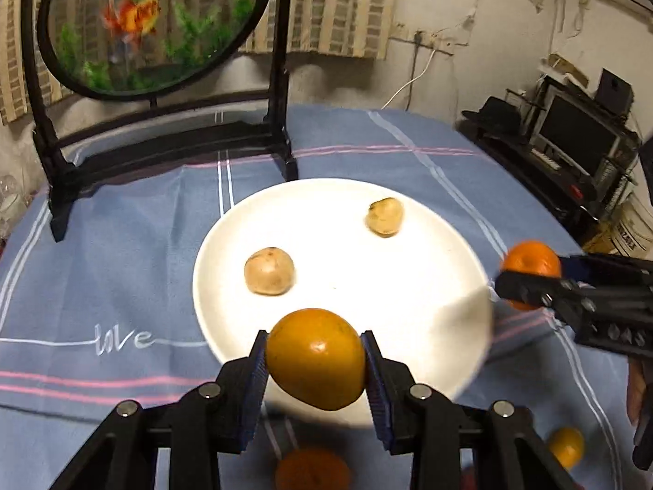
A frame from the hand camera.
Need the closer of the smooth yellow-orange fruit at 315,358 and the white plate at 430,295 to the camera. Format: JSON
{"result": "smooth yellow-orange fruit"}
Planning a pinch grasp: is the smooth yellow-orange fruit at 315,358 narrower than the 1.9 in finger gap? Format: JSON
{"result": true}
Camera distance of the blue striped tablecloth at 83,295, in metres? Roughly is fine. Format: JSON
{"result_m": 0.21}
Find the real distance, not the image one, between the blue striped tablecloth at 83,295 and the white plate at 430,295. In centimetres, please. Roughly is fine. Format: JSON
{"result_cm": 33}
